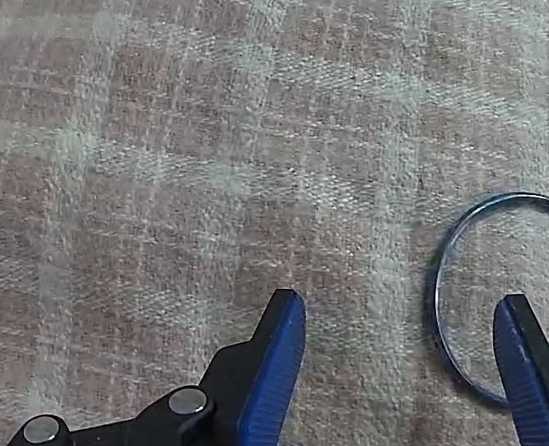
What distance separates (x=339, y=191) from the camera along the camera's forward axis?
149mm

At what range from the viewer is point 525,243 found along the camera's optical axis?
0.147 meters

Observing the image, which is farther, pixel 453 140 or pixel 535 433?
pixel 453 140

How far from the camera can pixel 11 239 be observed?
0.142 metres

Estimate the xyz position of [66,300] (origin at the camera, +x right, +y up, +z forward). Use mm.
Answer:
(-62, -23, 140)

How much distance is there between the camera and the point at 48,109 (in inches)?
5.89

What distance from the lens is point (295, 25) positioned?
0.159m

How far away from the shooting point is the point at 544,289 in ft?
0.472

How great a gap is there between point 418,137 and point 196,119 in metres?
0.069

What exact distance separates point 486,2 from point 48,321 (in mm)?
185

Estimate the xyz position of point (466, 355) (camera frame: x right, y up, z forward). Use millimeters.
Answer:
(55, -40, 140)

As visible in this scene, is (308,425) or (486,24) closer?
(308,425)

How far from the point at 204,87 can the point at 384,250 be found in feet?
0.242

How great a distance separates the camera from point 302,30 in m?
0.159

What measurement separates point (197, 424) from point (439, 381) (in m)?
0.084

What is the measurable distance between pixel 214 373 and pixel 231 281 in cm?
4.9

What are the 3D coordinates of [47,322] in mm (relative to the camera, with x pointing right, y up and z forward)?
(-69, -30, 139)

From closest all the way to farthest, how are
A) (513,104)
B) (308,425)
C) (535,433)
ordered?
(535,433) < (308,425) < (513,104)

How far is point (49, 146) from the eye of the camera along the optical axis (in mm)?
147

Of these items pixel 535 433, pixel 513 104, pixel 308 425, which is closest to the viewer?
pixel 535 433

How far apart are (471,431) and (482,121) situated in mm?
100

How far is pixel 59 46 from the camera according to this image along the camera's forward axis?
0.505 ft
